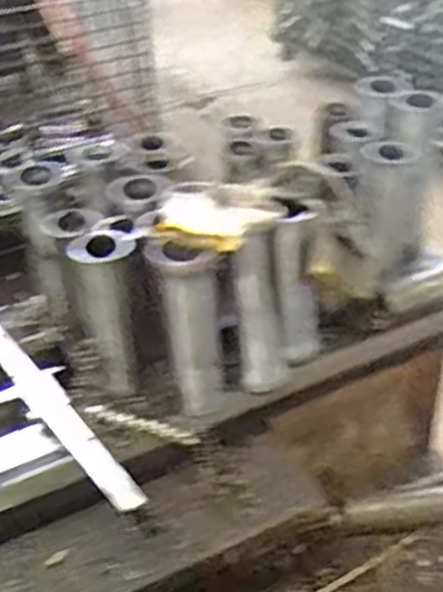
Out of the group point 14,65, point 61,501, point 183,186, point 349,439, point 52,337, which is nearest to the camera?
point 61,501

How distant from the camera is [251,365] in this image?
802mm

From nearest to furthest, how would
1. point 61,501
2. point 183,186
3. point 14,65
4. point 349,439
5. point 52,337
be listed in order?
point 61,501
point 183,186
point 52,337
point 349,439
point 14,65

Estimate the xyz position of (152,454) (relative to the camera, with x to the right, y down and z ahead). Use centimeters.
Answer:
(-7.2, 16.3, 77.8)

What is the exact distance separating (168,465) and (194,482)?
0.109ft

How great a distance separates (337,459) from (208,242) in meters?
0.449

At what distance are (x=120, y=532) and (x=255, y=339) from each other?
0.242 metres

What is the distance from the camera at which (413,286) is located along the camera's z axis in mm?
900

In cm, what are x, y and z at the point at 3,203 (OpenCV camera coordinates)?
(-65.4, -27.8, 227.0)

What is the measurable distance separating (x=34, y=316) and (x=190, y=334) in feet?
0.978

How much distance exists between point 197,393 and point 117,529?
0.162m

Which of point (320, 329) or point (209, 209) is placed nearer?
point (209, 209)

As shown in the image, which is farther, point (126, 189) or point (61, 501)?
point (126, 189)

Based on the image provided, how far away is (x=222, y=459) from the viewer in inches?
32.46

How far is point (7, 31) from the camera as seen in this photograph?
7.941 feet

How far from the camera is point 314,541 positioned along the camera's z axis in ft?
3.239

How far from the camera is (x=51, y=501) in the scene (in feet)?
2.383

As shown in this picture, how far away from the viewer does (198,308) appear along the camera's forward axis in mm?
709

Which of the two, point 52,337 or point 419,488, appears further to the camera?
point 419,488

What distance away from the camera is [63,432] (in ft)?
2.528

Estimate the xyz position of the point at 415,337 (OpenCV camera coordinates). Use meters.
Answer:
(0.227, 0.049, 0.902)

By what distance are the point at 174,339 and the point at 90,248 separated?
11.8cm

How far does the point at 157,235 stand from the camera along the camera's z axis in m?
0.740
